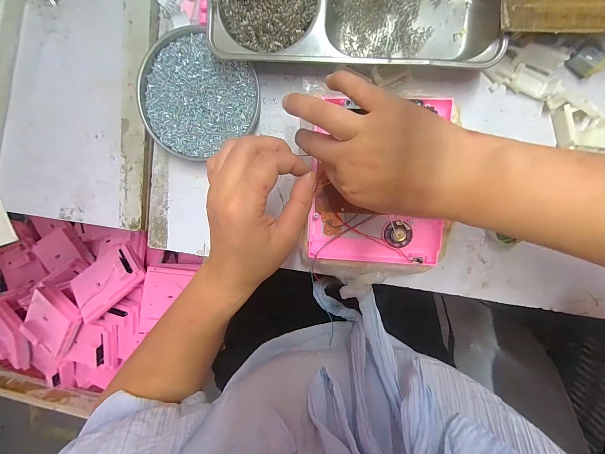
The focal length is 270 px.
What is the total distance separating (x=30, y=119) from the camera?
13.11 inches

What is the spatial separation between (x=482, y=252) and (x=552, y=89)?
17.8 cm

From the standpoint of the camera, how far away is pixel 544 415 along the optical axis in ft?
1.859

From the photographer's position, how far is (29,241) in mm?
808

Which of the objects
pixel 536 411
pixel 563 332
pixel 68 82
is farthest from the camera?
pixel 563 332

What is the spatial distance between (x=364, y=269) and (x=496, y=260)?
15.5cm

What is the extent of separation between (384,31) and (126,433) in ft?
1.419

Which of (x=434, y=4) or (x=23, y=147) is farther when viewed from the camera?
(x=23, y=147)

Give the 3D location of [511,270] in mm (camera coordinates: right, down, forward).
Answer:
(239, 50, 308)

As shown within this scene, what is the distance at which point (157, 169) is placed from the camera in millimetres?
336

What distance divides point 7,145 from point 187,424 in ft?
1.320

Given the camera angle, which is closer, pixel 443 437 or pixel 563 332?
pixel 443 437

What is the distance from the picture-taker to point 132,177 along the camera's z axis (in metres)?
0.329

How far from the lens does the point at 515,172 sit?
156mm

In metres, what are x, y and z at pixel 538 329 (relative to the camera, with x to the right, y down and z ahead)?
(0.704, 0.306, 0.806)

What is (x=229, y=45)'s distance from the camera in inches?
10.59

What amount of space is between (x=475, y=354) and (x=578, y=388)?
0.887ft

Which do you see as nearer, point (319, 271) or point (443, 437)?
point (443, 437)

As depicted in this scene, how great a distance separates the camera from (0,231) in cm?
35.2

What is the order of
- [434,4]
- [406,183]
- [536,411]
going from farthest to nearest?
[536,411] → [434,4] → [406,183]

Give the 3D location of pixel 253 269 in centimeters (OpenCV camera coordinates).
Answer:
(-3.9, 3.4, 21.7)

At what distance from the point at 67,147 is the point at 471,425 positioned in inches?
19.49

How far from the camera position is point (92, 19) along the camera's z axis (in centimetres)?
31.1
